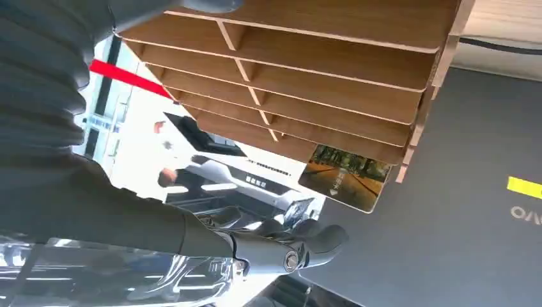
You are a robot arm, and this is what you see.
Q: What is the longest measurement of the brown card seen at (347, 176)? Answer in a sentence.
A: The object referred to as the brown card seen at (347, 176) is roughly 0.05 m long.
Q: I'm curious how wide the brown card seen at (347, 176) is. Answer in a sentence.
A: The width of the brown card seen at (347, 176) is 0.04 m.
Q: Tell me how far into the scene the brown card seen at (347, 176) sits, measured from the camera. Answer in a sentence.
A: The picture puts the brown card seen at (347, 176) at a depth of 0.19 m.
